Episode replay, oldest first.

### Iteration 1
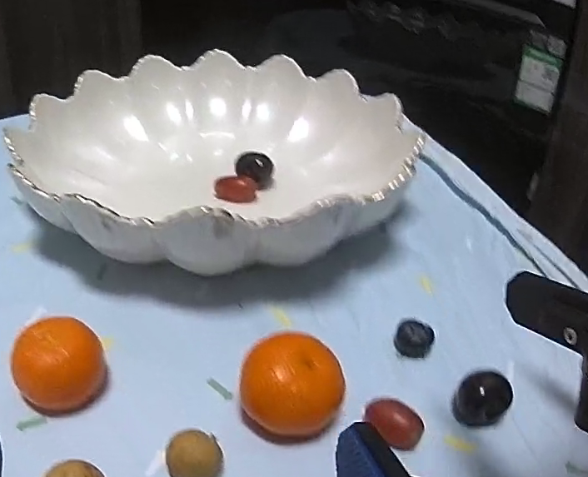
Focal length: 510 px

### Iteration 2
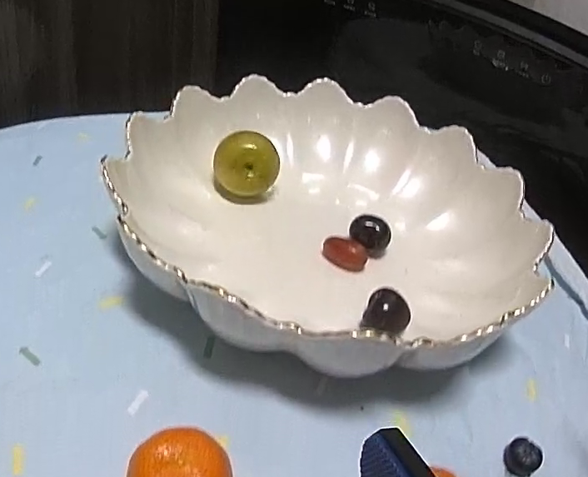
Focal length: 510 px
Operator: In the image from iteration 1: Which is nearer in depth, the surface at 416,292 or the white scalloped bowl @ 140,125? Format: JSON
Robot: {"value": "surface at 416,292"}
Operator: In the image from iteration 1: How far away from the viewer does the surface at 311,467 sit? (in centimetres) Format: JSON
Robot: {"value_cm": 20.4}
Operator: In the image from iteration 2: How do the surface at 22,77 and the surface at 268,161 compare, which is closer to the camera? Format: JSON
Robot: {"value": "surface at 268,161"}
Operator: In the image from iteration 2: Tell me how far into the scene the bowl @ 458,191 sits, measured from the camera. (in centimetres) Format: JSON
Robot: {"value_cm": 38.8}
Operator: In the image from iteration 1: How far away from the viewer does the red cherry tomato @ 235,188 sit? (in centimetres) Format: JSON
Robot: {"value_cm": 35.6}
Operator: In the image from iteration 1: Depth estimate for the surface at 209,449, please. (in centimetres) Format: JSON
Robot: {"value_cm": 18.8}
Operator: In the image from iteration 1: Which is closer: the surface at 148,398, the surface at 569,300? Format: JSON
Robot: {"value": "surface at 569,300"}
